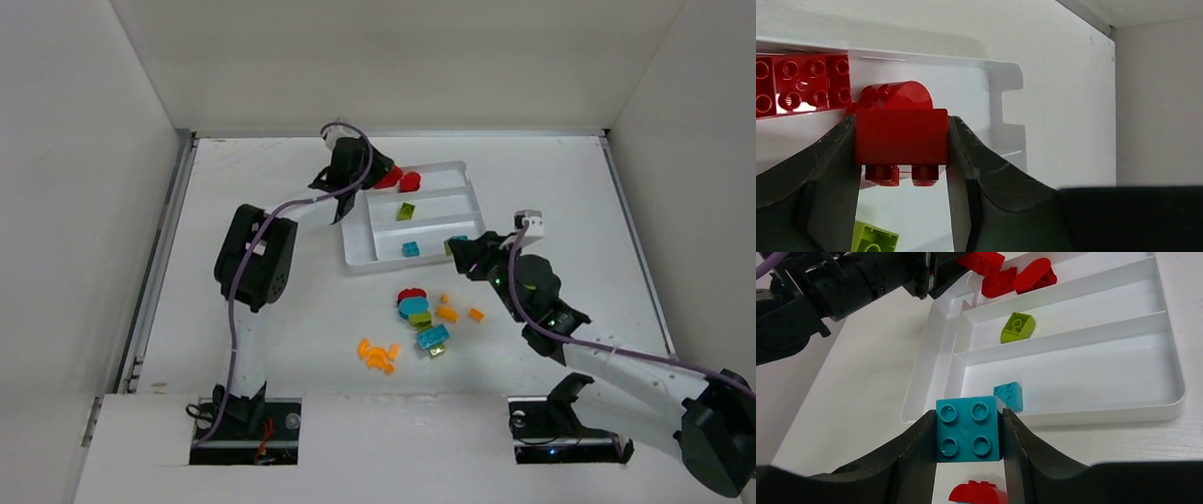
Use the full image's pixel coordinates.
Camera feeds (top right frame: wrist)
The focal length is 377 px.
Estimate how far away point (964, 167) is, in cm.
9.3
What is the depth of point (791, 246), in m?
0.066
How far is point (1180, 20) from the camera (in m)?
0.616
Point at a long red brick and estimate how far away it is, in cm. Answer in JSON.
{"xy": [795, 84], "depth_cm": 19.5}
